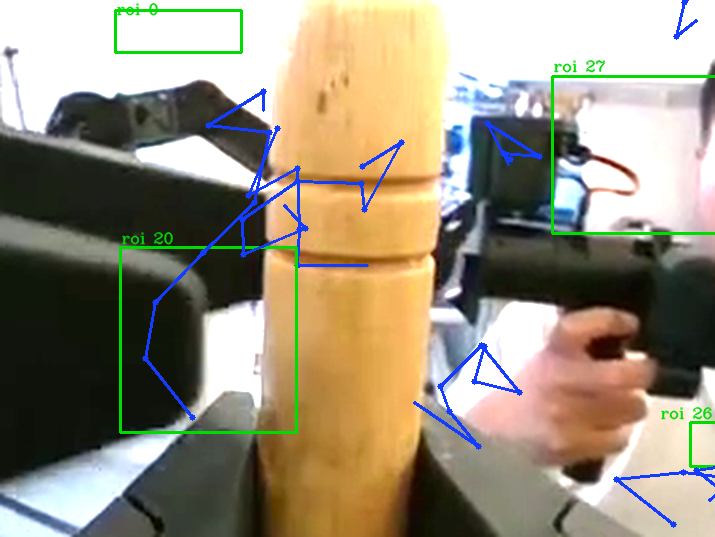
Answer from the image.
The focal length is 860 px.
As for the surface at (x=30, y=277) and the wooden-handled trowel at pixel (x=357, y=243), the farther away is the wooden-handled trowel at pixel (x=357, y=243).
